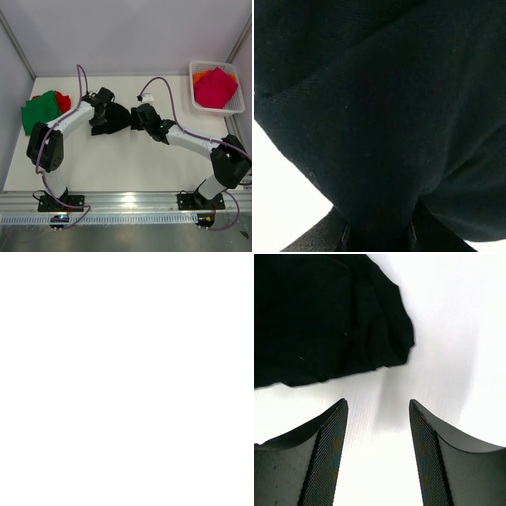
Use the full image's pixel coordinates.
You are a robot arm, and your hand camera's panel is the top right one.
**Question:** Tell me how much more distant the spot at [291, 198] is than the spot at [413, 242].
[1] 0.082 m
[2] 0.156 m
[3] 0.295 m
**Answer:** 2

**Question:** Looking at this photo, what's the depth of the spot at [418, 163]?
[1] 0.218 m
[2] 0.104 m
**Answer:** 2

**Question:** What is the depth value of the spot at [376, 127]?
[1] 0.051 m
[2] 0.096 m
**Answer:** 2

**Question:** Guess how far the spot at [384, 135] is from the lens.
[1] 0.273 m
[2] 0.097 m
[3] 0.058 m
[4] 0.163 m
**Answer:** 2

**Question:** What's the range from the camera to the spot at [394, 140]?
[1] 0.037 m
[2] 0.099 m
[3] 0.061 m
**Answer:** 2

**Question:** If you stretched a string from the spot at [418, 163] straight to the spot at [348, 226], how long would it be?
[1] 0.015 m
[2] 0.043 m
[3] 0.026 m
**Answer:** 3

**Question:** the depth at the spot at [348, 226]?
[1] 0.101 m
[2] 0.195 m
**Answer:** 1

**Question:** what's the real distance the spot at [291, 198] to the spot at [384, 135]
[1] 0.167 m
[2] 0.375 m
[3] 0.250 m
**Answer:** 1

